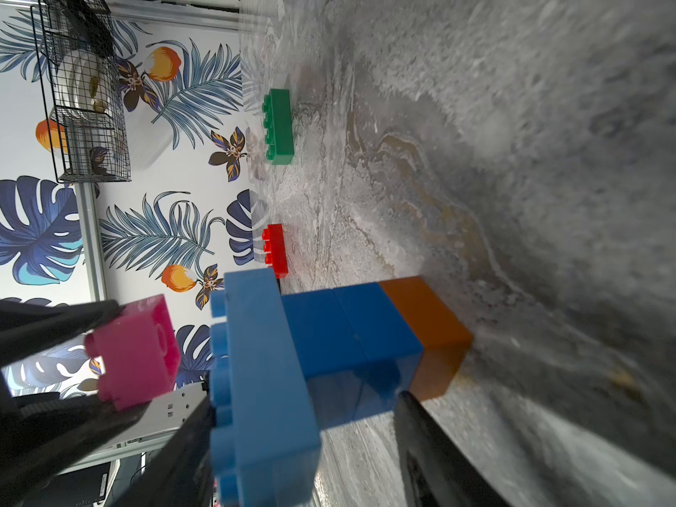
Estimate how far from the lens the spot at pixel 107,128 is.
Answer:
576 mm
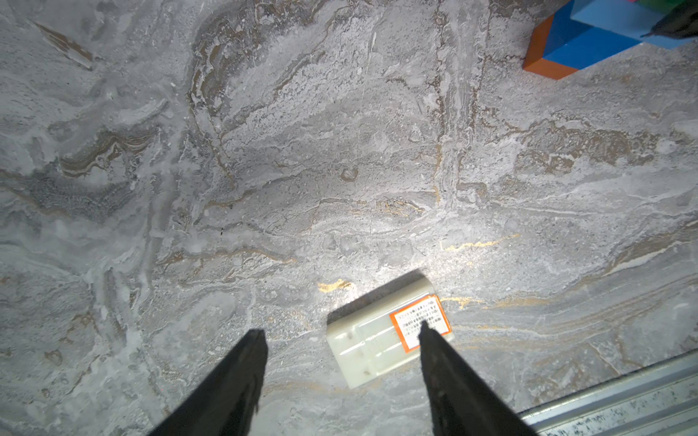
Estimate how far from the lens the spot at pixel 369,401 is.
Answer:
223 mm
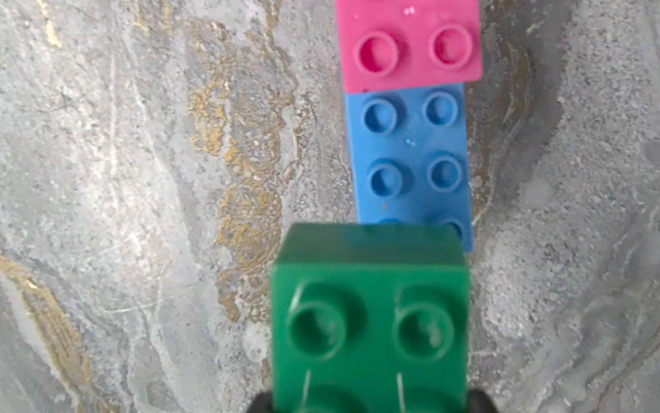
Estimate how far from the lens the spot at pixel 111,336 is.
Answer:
242 mm
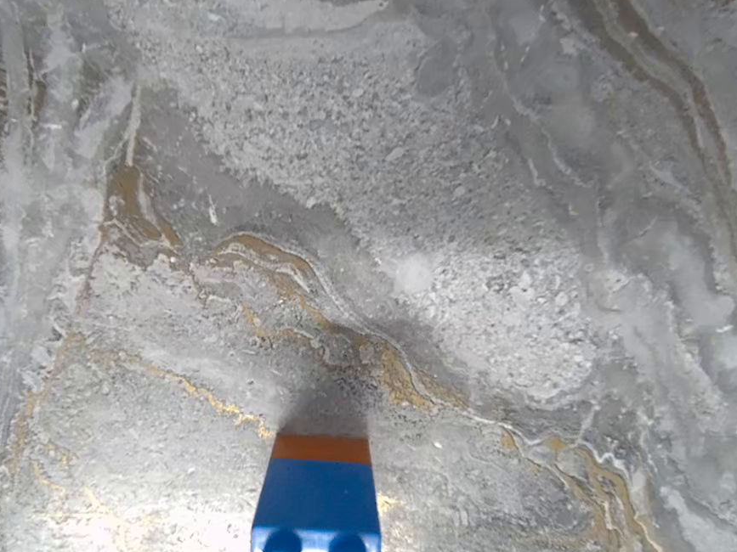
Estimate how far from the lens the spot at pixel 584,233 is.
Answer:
188 mm
